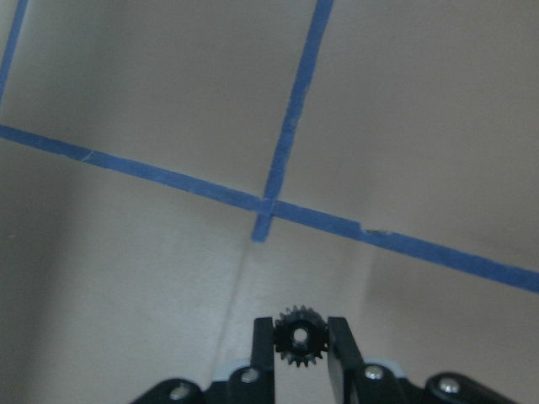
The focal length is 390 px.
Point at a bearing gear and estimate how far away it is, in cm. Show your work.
Position in the image: (300, 328)
Endpoints: (301, 305), (301, 362)
Size in pixels = 362 - 305 = 57 px
Actual size: about 2.0 cm
Depth = focal length * actual size / size in pixels = 390 * 2.0 / 57 = 13.7 cm
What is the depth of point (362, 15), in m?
0.22
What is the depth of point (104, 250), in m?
0.27
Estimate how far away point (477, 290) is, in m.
0.20
